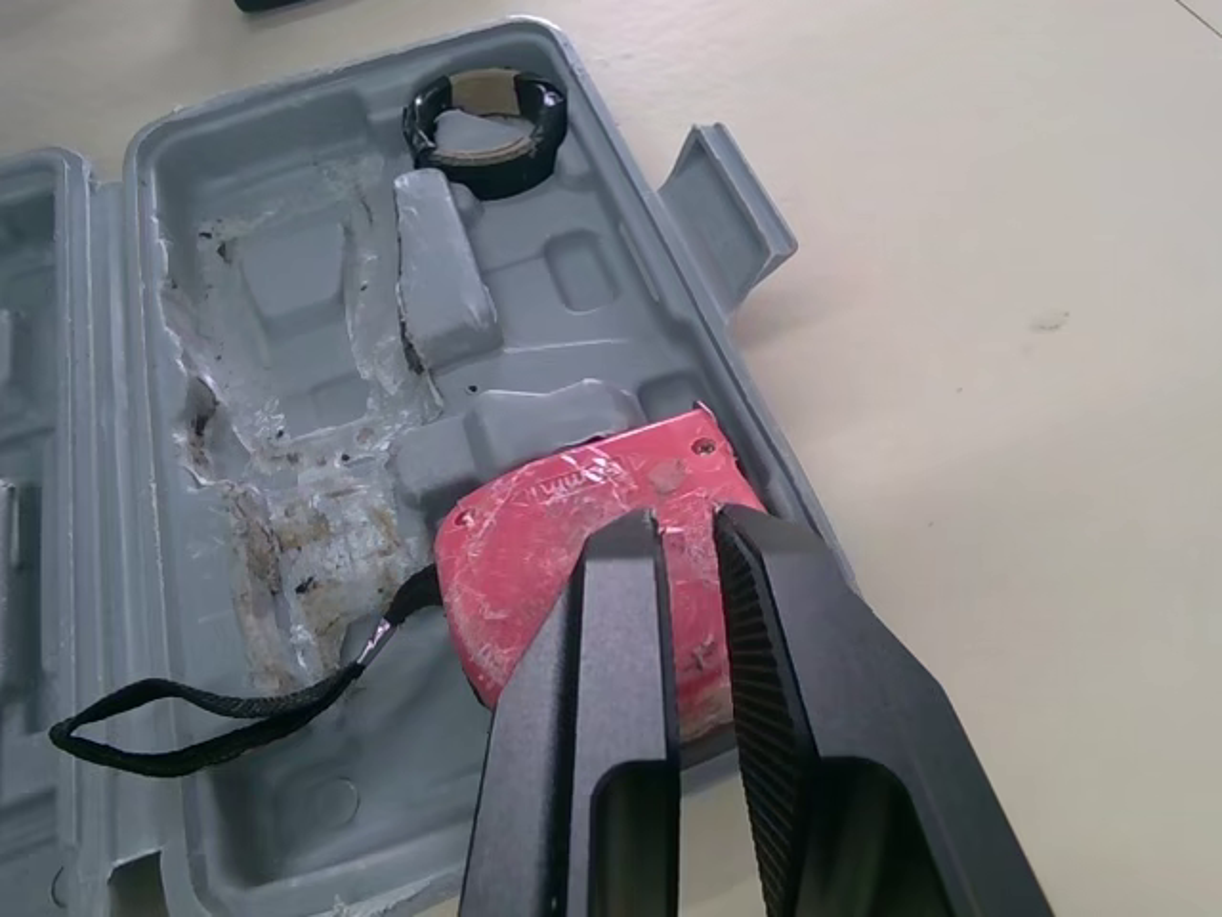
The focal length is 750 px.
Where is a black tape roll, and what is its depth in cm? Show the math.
Location: (506, 170)
Endpoints: (405, 134), (564, 134)
Span in the image = 564 - 405 = 159 px
Physical span ≈ 4.3 cm
Distance = focal length * physical span / span in the image = 750 * 4.3 / 159 = 20.3 cm
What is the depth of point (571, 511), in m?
0.139
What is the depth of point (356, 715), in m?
0.142
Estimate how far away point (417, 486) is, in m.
0.158
